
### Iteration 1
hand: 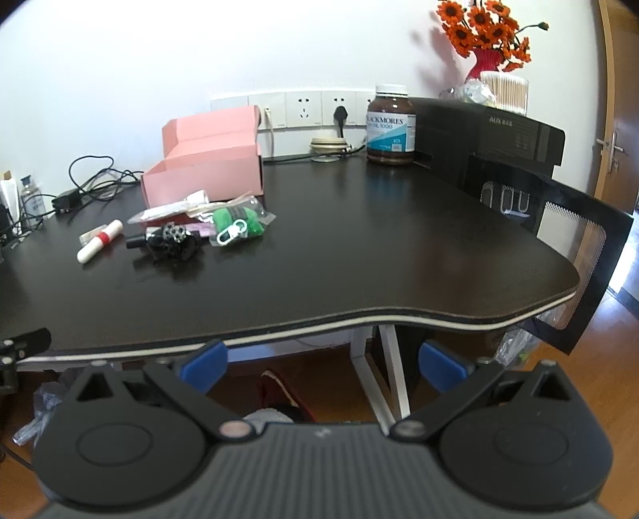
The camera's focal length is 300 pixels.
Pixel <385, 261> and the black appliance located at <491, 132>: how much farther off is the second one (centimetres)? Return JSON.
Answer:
{"value_cm": 15.5}
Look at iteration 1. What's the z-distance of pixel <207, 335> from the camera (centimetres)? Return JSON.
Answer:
{"value_cm": 17.6}
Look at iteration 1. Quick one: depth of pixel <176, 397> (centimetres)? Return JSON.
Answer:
{"value_cm": 6.6}

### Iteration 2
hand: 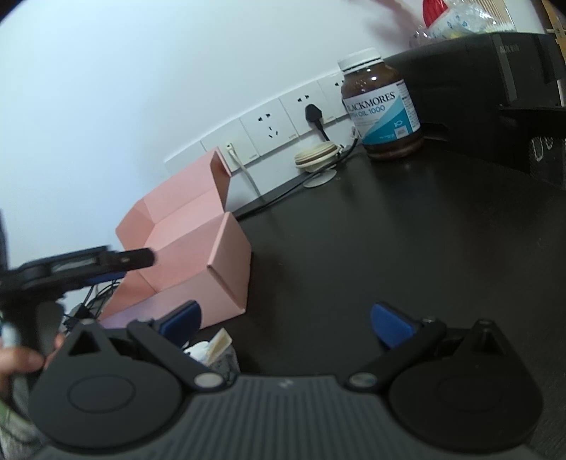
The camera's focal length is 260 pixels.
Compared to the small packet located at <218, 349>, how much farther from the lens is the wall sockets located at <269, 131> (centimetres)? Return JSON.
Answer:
{"value_cm": 29.9}

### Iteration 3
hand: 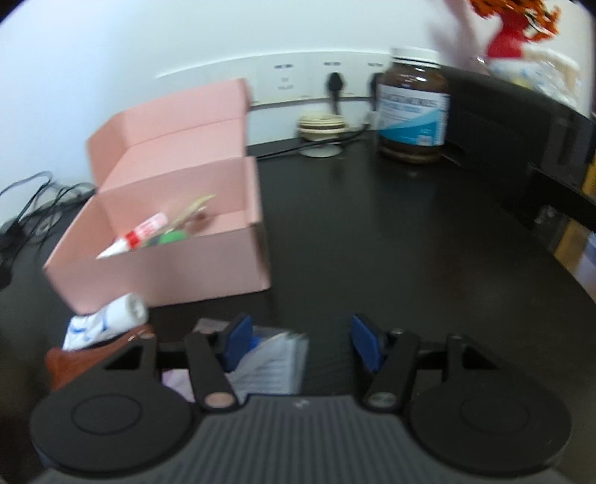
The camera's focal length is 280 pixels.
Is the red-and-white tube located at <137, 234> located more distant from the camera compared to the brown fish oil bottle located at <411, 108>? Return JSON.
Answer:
{"value": false}
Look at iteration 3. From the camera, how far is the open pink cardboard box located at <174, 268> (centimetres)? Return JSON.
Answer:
{"value_cm": 16.6}

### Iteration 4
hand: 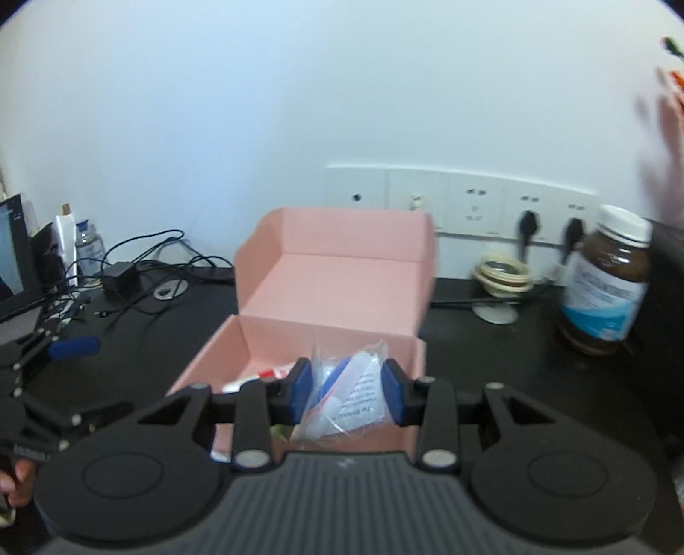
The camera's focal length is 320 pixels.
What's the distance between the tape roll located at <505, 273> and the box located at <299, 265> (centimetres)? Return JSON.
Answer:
{"value_cm": 27.1}
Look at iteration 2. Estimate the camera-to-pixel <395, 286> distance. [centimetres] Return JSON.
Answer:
{"value_cm": 17.4}
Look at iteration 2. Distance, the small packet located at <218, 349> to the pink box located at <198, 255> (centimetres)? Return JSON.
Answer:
{"value_cm": 18.1}

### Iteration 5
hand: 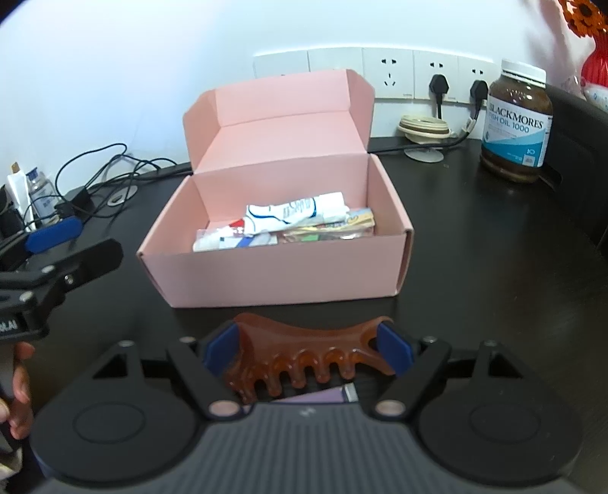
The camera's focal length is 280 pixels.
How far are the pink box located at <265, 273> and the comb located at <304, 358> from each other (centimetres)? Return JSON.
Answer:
{"value_cm": 6.2}

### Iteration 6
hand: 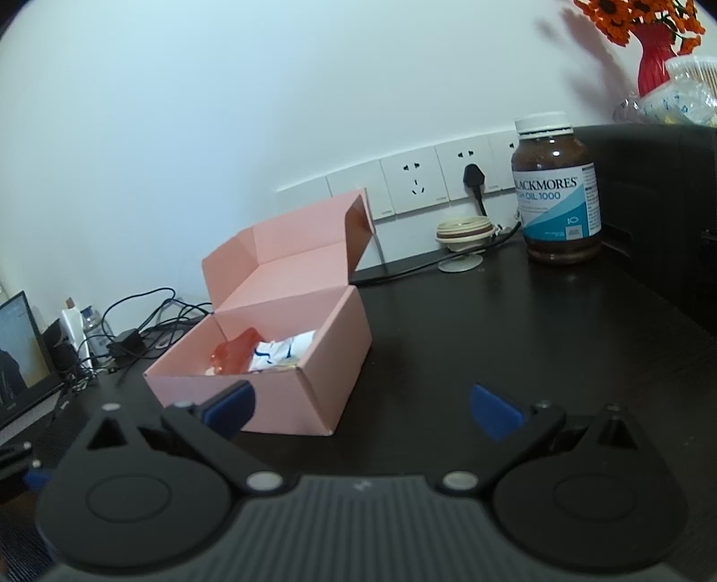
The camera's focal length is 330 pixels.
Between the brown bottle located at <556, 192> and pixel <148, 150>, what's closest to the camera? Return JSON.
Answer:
{"value": "brown bottle located at <556, 192>"}
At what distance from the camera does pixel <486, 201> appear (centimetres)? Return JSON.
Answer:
{"value_cm": 46.4}
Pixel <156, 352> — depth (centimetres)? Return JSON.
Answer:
{"value_cm": 47.1}
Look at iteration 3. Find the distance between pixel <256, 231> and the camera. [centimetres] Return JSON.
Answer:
{"value_cm": 16.3}
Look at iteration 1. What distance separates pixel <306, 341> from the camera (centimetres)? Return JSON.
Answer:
{"value_cm": 103.3}
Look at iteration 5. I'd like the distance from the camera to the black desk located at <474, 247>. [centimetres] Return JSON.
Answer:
{"value_cm": 21.8}
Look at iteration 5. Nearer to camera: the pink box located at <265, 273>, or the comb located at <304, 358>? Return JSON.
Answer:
{"value": "comb"}
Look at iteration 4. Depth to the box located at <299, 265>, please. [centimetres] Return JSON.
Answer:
{"value_cm": 34.8}
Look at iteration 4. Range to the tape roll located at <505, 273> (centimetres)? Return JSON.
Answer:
{"value_cm": 38.9}
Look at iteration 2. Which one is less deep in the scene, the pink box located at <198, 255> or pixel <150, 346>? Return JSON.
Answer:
{"value": "pixel <150, 346>"}
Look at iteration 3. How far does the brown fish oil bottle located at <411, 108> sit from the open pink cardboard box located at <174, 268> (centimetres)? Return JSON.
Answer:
{"value_cm": 32.2}
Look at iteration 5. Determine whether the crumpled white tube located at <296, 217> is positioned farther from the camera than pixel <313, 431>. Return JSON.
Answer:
{"value": true}
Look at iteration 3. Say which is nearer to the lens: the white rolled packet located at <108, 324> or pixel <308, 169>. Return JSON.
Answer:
{"value": "white rolled packet located at <108, 324>"}
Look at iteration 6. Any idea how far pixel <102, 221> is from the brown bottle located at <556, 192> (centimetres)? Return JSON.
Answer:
{"value_cm": 80.9}
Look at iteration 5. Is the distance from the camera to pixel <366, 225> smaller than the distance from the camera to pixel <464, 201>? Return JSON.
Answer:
{"value": true}
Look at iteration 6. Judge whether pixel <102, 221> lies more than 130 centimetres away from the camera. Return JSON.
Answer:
{"value": false}
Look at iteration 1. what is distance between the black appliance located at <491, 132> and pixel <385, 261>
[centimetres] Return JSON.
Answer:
{"value_cm": 36.4}
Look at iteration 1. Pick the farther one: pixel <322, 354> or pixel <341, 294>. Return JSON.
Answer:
{"value": "pixel <322, 354>"}
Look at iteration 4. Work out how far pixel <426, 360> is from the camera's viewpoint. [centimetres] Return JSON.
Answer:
{"value_cm": 31.3}
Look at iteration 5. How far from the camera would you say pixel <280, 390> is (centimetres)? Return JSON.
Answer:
{"value_cm": 13.1}
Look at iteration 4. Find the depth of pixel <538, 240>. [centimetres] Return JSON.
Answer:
{"value_cm": 41.2}
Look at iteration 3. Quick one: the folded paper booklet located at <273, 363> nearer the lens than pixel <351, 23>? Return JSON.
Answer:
{"value": true}
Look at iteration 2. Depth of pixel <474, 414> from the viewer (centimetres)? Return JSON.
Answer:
{"value_cm": 3.6}
